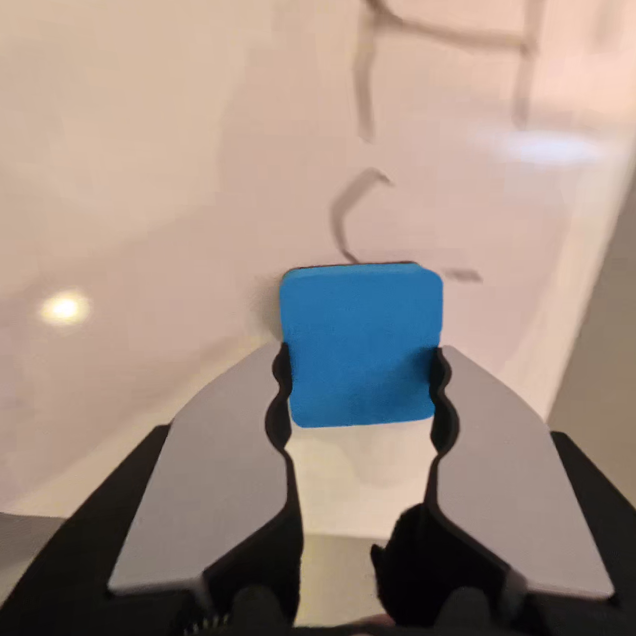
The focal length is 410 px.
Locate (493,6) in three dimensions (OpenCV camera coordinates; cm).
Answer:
(5.2, -8.6, 12.6)

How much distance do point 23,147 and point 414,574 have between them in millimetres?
195

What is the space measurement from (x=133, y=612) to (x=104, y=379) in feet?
0.372

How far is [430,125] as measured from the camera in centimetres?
13.3

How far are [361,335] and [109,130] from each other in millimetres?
95

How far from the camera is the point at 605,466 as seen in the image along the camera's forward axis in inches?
6.27

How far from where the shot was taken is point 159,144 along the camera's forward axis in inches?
5.44

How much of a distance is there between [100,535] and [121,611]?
1.5 centimetres

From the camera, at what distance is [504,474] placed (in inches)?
2.89

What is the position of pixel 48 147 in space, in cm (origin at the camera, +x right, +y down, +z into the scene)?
(-7.7, -4.7, 14.0)

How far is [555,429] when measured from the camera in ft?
0.511

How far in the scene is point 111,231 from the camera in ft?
0.473

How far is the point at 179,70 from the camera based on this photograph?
0.133 m

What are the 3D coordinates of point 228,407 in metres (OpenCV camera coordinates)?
(-0.020, 0.023, 0.098)

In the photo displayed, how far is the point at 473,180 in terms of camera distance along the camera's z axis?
0.136 m

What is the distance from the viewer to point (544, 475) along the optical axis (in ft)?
0.237
